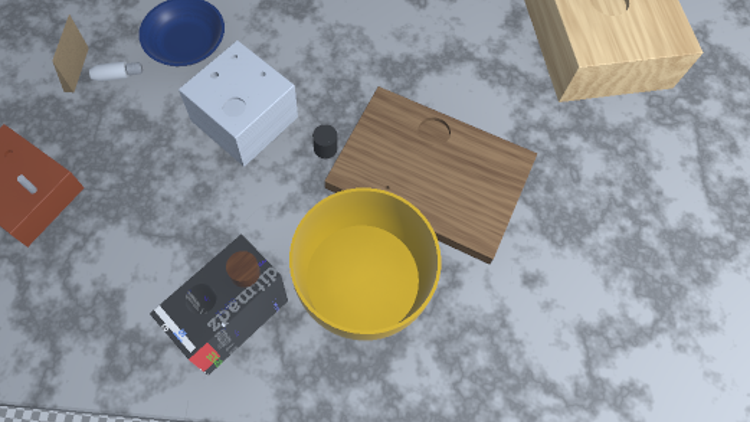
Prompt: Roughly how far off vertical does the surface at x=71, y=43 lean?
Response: 0 deg

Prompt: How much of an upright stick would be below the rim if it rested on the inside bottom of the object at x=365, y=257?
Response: 0.053 m

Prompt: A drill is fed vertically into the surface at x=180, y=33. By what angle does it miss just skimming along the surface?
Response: 90 deg

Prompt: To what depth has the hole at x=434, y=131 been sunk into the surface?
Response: 0.005 m

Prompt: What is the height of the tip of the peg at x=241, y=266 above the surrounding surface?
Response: 0.015 m

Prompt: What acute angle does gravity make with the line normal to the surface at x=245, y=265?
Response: 0 deg

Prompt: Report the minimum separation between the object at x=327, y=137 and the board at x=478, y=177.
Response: 0.006 m

